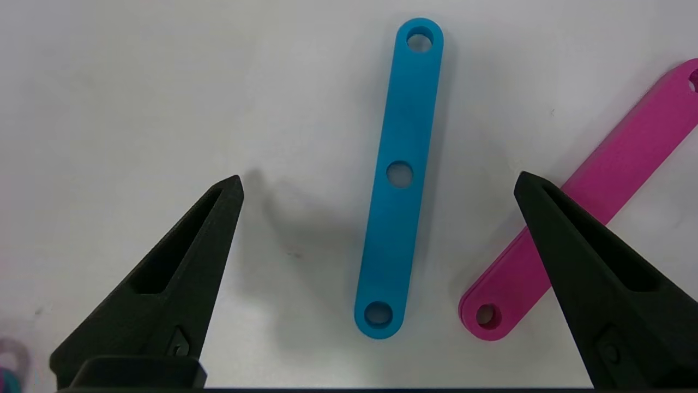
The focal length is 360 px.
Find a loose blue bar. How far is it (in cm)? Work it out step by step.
Position in the image: (399, 179)
Edge pixels: (374, 174), (424, 182)
Apparent size = √((424 - 374)² + (182 - 174)²) = 51 px
Physical size ≈ 1.8 cm
Depth = focal length × physical size / apparent size = 360 × 1.8 / 51 = 12.7 cm
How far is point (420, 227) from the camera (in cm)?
13.5
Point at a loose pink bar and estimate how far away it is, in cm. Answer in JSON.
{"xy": [625, 156], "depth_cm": 12.6}
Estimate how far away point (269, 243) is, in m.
0.137
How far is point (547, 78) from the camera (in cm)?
13.7
